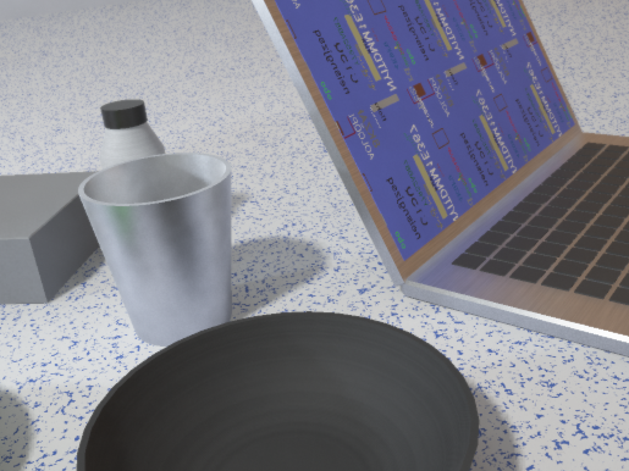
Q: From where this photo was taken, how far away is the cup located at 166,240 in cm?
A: 36.4 centimeters
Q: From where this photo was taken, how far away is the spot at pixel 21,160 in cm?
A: 77.3 centimeters
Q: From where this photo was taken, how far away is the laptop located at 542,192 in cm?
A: 52.7 centimeters
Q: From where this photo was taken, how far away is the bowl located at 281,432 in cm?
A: 32.0 centimeters
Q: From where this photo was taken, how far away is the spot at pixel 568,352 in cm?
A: 36.4 centimeters
